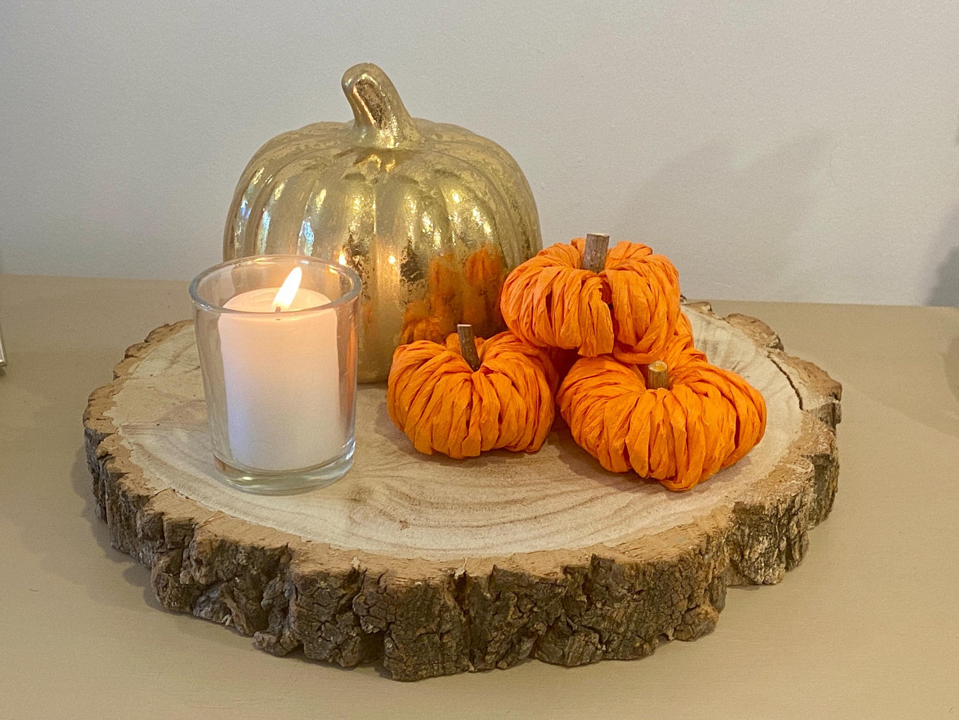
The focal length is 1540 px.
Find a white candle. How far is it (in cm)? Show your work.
Position in the image: (282, 379)
Edges: (274, 287), (288, 469)
Span in pixels = sqrt((288 - 274)^2 + (469 - 287)^2) = 183 px
Physical span: about 6.7 cm
Depth = focal length * physical span / span in pixels = 1540 * 6.7 / 183 = 56.4 cm
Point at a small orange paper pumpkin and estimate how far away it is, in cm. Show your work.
Position in the image: (663, 416)
Edges: (559, 405), (764, 428)
Span in pixels = sqrt((764 - 559)^2 + (428 - 405)^2) = 206 px
Physical span: about 7.7 cm
Depth = focal length * physical span / span in pixels = 1540 * 7.7 / 206 = 57.6 cm
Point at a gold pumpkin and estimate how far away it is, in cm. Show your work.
Position in the image: (390, 216)
Edges: (252, 159), (514, 265)
Span in pixels = sqrt((514 - 252)^2 + (265 - 159)^2) = 283 px
Physical span: about 11.8 cm
Depth = focal length * physical span / span in pixels = 1540 * 11.8 / 283 = 64.2 cm
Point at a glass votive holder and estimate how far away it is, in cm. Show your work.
Position in the image: (278, 368)
Edges: (271, 256), (286, 493)
Span in pixels = sqrt((286 - 271)^2 + (493 - 256)^2) = 237 px
Physical span: about 8.8 cm
Depth = focal length * physical span / span in pixels = 1540 * 8.8 / 237 = 57.2 cm
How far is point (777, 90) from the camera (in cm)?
87.0
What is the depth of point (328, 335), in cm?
56.1
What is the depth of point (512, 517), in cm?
56.0
